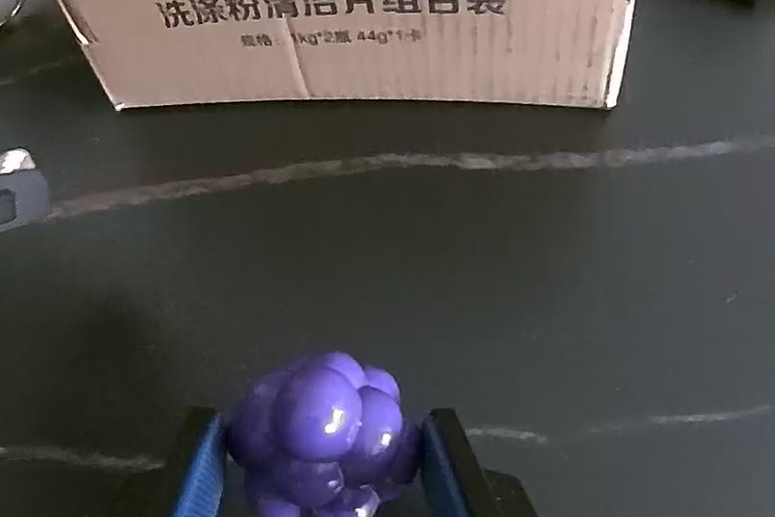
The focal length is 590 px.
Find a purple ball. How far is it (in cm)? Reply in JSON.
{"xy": [314, 403], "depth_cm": 9.8}
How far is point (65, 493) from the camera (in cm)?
17.0
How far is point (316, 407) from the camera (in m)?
0.097
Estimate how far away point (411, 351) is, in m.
0.177
